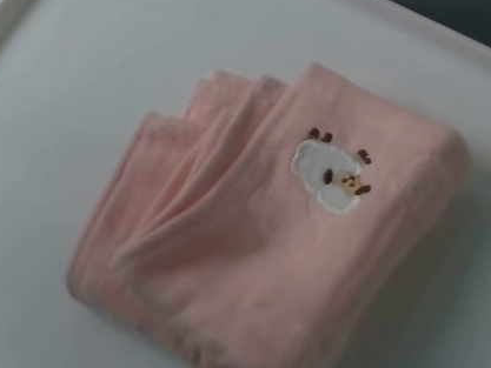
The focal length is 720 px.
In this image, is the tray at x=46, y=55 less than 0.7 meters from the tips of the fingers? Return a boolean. true
